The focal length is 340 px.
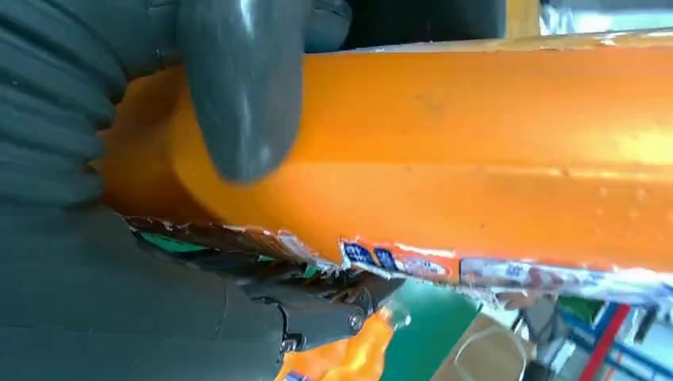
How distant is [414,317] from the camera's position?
0.553 meters

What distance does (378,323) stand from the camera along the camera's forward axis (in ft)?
1.302

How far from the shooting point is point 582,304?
7.614 feet

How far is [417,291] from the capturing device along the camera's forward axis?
53.0 cm

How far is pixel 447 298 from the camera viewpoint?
1.993ft
